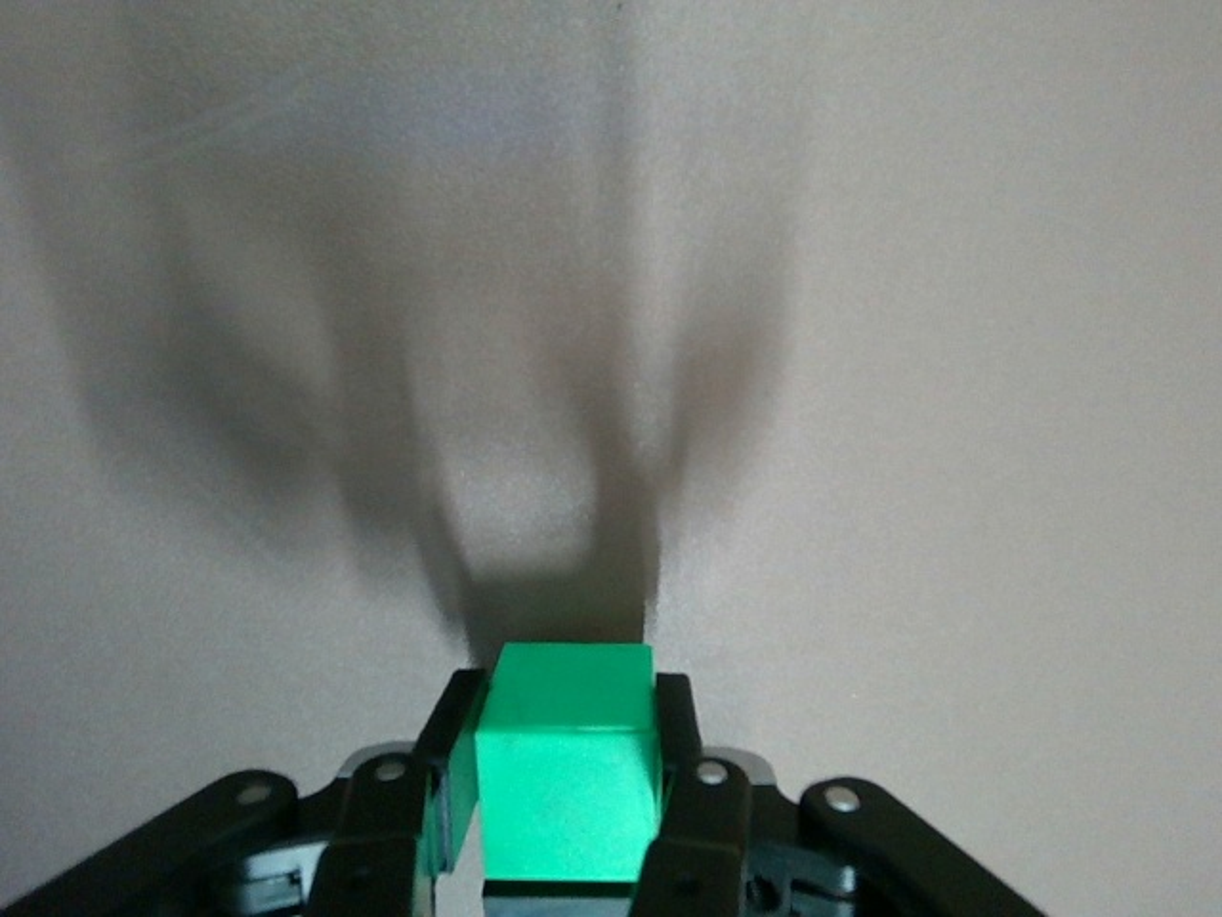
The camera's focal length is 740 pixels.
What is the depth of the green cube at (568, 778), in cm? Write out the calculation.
Physical size ≈ 4.6 cm
Opposite edges: (568, 644), (568, 879)
Size in the image = 879 - 644 = 235 px
Depth = focal length · physical size / size in the image = 740 · 4.6 / 235 = 14.5 cm
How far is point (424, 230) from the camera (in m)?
0.14
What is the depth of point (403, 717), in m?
0.19
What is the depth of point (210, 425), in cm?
15.6
